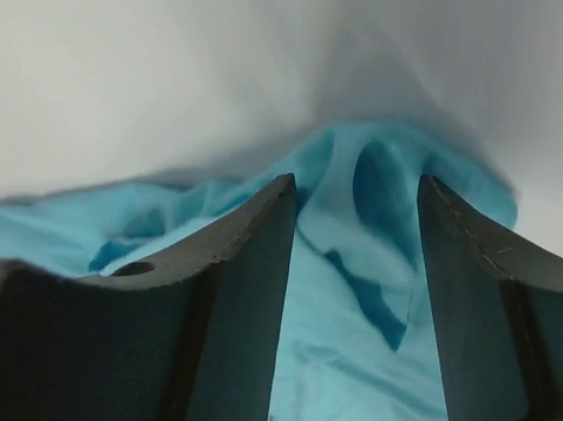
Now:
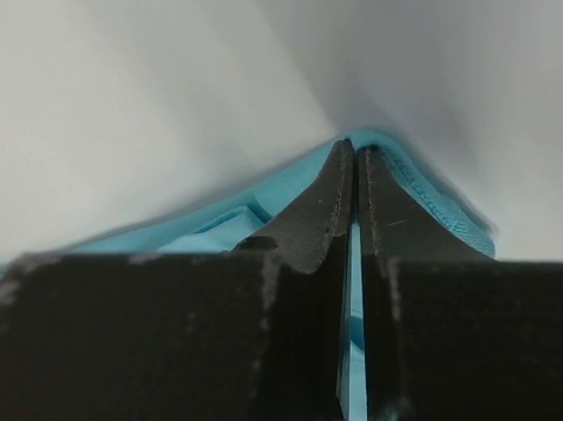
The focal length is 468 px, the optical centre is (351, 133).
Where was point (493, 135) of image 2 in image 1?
out of view
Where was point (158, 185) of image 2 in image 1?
[183, 37]
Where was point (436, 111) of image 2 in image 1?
out of view
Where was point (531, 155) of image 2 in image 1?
out of view
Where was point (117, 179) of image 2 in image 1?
[138, 30]
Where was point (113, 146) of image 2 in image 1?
out of view
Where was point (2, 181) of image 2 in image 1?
[20, 35]
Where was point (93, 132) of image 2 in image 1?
out of view
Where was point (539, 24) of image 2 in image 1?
out of view
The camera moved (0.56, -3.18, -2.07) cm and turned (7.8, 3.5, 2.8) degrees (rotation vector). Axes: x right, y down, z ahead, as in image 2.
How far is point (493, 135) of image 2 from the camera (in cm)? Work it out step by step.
Match in image 1: out of view, so can't triangulate
Depth ≈ 15.2 cm
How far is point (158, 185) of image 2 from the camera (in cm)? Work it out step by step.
Match in image 1: (183, 37)
Lens distortion: small
With the camera's turn undone = (183, 37) rotated by (-7.8, -3.5, -2.8) degrees = (150, 109)
Shift in y = 109 - 185 = -76 px
Pixels from centre = 109 - 133 = -24 px
Depth = (focal length * move down - pixels from centre * move ahead) / shift = (468 * (-3.18) - (-24) * (-2.07)) / (-76) = (-1488.24 - 49.68) / (-76) = -1537.92 / (-76) = 20.2 cm
